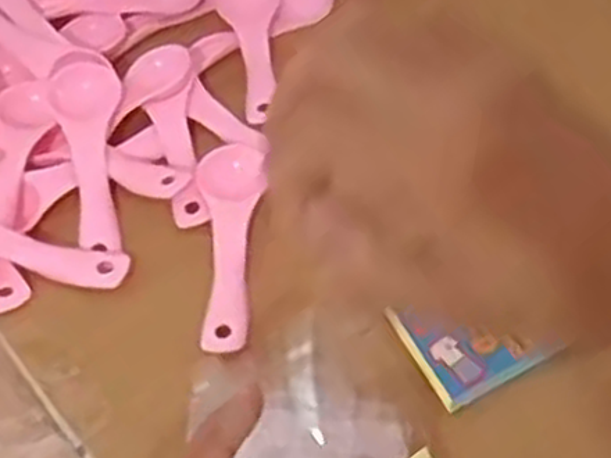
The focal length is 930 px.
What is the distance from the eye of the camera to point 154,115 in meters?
0.50

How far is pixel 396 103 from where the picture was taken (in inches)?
10.49

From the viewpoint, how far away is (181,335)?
1.406 ft

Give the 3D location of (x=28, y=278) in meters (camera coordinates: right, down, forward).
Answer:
(-0.128, 0.024, 0.462)

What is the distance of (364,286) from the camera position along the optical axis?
0.28m

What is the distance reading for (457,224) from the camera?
0.26m

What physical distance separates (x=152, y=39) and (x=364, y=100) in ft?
1.04

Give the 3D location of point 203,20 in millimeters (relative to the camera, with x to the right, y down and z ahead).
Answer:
(-57, -120, 557)

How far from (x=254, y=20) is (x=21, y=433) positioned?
259mm

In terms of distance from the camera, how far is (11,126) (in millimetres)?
505

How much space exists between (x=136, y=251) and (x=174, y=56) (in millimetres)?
115

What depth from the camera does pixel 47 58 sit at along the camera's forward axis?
0.53m

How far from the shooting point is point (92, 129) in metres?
0.49

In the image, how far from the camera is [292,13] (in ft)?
1.85

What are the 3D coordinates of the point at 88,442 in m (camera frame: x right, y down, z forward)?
(-0.090, 0.090, 0.408)

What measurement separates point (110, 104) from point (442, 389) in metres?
0.23

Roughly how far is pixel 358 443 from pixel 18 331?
0.17m

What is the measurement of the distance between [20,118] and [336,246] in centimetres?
28.6
